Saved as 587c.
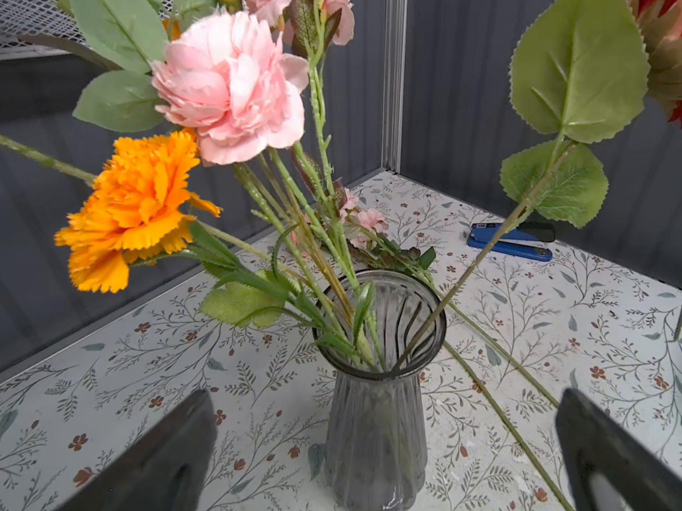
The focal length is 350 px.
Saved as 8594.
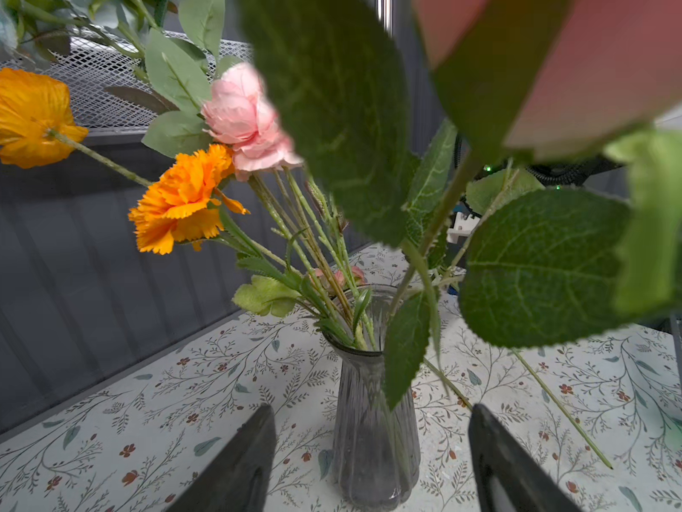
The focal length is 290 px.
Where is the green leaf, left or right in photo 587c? Right
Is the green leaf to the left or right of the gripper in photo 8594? Right
